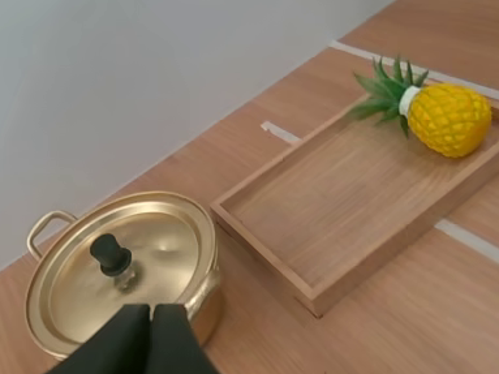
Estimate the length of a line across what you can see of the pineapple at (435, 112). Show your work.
Actual size ≈ 13.1 cm
Edge pixels: (356, 77), (485, 134)
Apparent size = √((485 − 356)² + (134 − 77)²) = 141 px
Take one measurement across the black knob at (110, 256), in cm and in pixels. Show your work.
Actual size ≈ 3.2 cm
Edge pixels: (95, 241), (124, 269)
Apparent size = √((124 − 95)² + (269 − 241)²) = 40 px
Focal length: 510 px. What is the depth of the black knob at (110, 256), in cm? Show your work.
Distance = focal length × actual size / apparent size = 510 × 3.2 / 40 = 40.8 cm
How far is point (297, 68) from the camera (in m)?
0.669
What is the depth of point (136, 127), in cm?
59.2
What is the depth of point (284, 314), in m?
0.412
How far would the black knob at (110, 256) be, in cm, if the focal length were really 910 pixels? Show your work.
Distance = focal length × actual size / apparent size = 910 × 3.2 / 40 = 72.8 cm
